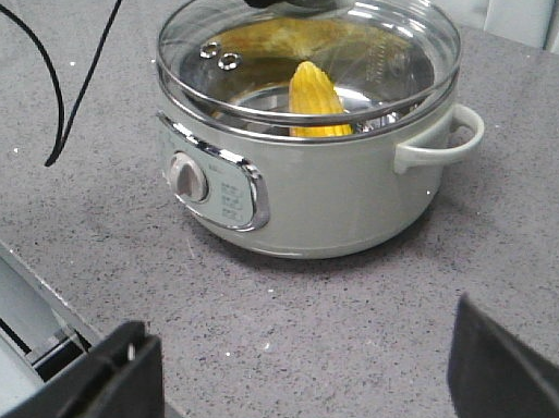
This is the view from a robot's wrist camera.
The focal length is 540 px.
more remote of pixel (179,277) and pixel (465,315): Pixel (179,277).
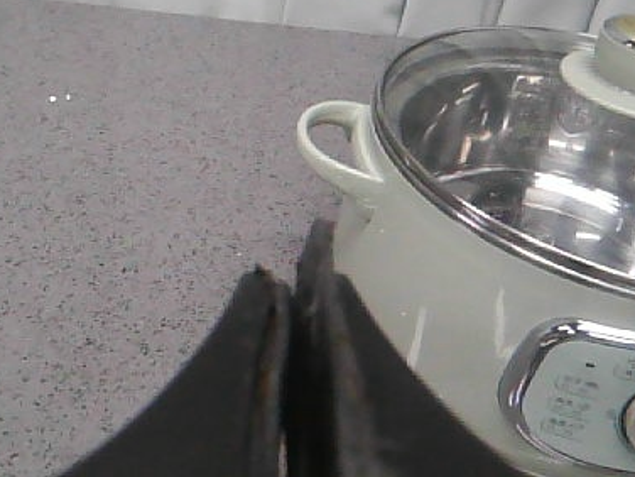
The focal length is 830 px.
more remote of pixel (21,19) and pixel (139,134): Pixel (21,19).
